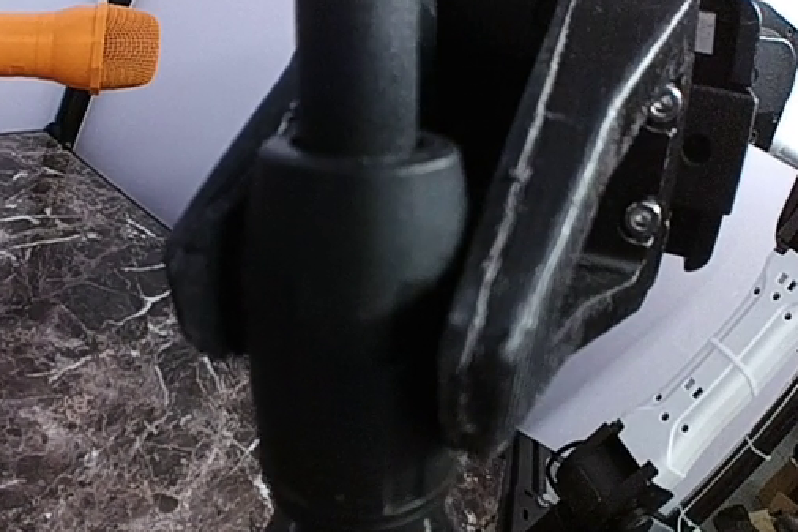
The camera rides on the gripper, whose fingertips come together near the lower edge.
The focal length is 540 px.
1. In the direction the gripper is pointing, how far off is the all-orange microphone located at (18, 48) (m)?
~0.173 m
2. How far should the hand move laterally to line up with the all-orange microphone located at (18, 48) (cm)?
Left by 16.5 cm
